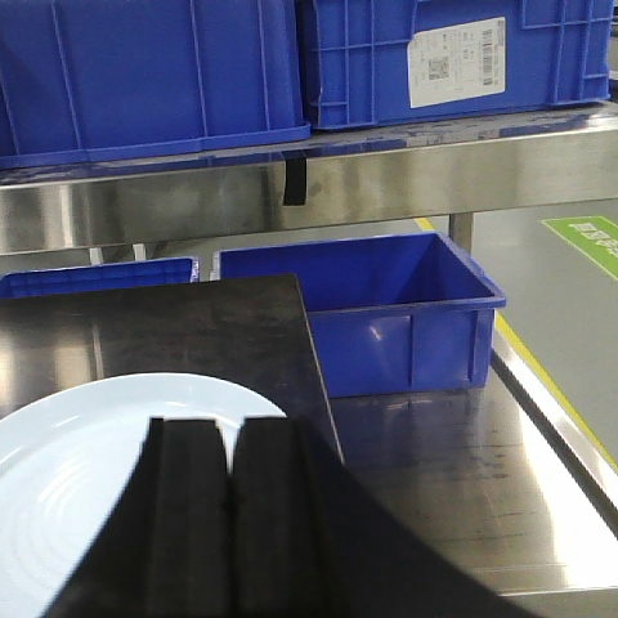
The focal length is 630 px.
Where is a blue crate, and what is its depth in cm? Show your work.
Pixel: (390, 341)
Edges: (358, 239), (370, 393)
Apparent span = √((370 - 358)² + (393 - 239)²) = 154 px
True span ≈ 27.2 cm
Depth = focal length · true span / apparent span = 630 · 27.2 / 154 = 111.3 cm
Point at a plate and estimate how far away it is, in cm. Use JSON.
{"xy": [16, 507], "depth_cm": 32.4}
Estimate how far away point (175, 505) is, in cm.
9.0
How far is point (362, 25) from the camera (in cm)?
66.0
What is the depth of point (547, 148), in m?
0.506
